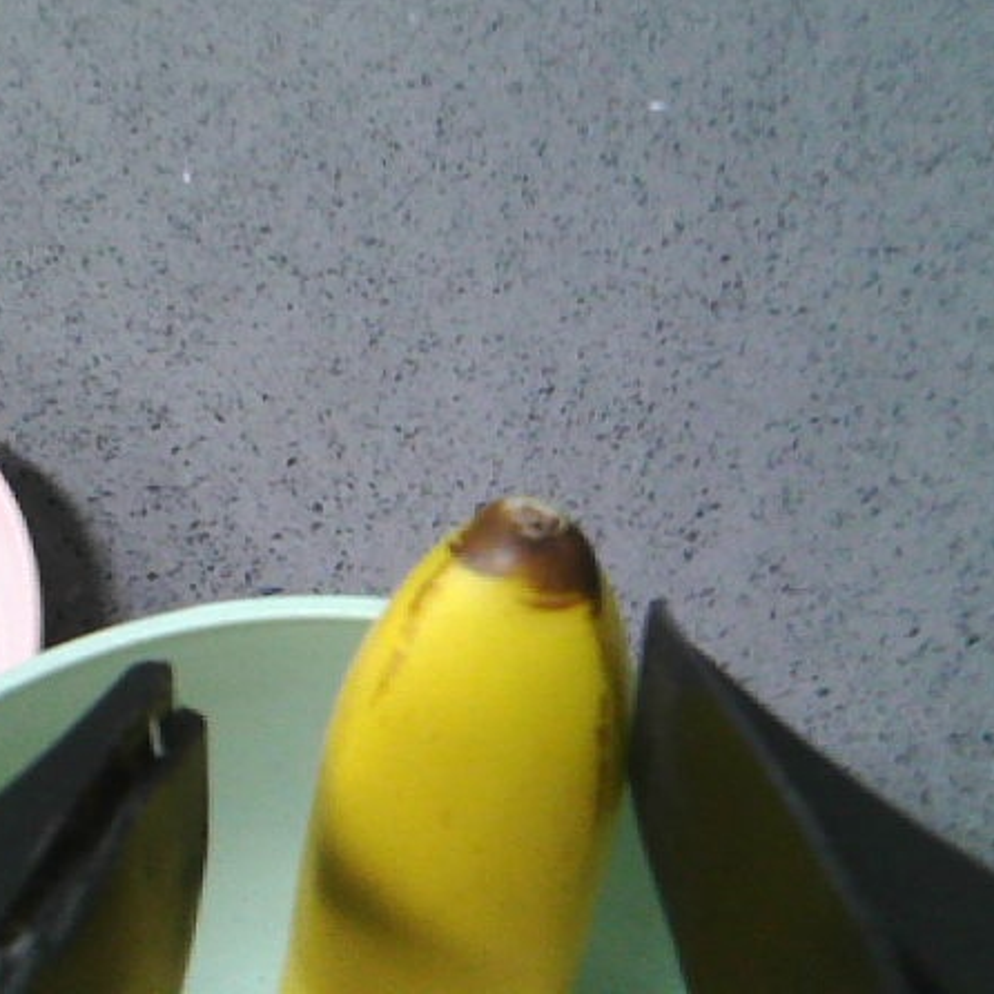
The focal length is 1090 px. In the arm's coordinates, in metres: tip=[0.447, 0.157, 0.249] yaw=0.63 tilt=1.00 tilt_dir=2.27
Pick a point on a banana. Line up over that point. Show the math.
Banana: at (478, 732)
Spot straight below the gripper: (419, 737)
Error right in the image ~ 0.006 m
Error up in the image ~ -0.001 m
Image right, in the arm's axes = (cos(yaw), sin(yaw)) = (cos(0.63), sin(0.63)) = (0.808, 0.589)
Image up, in the arm's axes = (-sin(yaw), cos(yaw)) = (-0.589, 0.808)
Move = error right * image right + error up * image up = 0.006 * (0.808, 0.589) + (-0.001) * (-0.589, 0.808) = (0.005, 0.003) m
Target = tip + move = (0.447, 0.157) + (0.005, 0.003) = (0.452, 0.160) m
Length of the move = sqrt(0.005**2 + 0.003**2) = 0.006 m
Lined up to begin with (within 0.02 m)? 0.006 < 0.02, so yes
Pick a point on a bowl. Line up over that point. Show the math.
Bowl: at (259, 665)
Spot straight below the gripper: (419, 737)
Error right in the image ~ -0.029 m
Error up in the image ~ 0.028 m
Image right, in the arm's axes = (cos(yaw), sin(yaw)) = (cos(0.63), sin(0.63)) = (0.808, 0.589)
Image up, in the arm's axes = (-sin(yaw), cos(yaw)) = (-0.589, 0.808)
Move = error right * image right + error up * image up = -0.029 * (0.808, 0.589) + 0.028 * (-0.589, 0.808) = (-0.040, 0.006) m
Target = tip + move = (0.447, 0.157) + (-0.040, 0.006) = (0.407, 0.163) m
Length of the move = sqrt((-0.040)**2 + 0.006**2) = 0.040 m
Lined up to begin with (within 0.02 m)? 0.040 >= 0.02, so no
